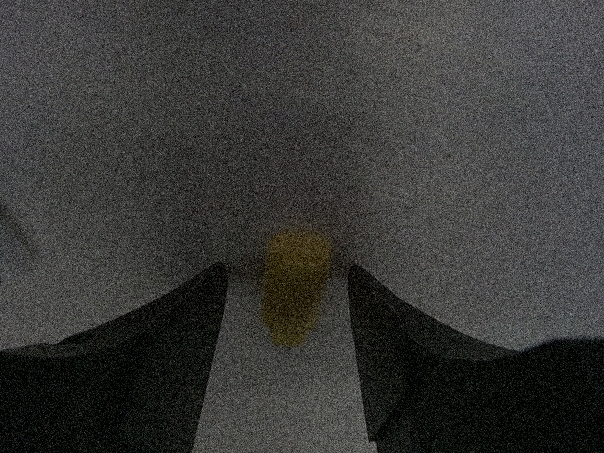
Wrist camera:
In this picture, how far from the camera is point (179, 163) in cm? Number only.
12.7
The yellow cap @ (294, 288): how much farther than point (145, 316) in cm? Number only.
4.5
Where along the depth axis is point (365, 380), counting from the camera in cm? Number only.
10.7
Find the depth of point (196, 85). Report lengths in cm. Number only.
11.5
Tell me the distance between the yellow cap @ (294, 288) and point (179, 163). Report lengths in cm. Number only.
6.0
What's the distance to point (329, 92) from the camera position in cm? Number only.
11.7
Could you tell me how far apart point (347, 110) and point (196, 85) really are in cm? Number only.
4.8
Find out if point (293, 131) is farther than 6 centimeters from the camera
Yes.
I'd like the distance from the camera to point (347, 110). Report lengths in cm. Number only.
12.0
